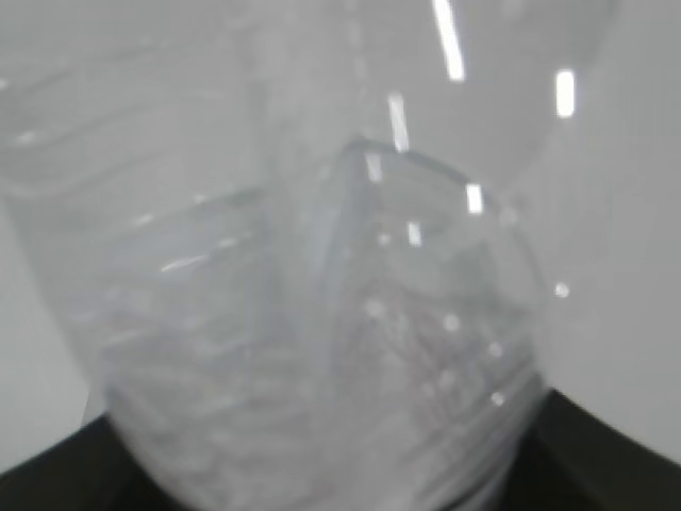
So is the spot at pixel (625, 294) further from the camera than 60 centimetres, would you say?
No.
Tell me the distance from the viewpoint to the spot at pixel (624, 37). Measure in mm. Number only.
259
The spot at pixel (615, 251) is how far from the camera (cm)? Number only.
24.6
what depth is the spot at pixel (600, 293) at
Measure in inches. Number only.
9.7
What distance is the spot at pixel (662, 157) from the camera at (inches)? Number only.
9.6
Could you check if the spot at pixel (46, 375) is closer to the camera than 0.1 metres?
No.
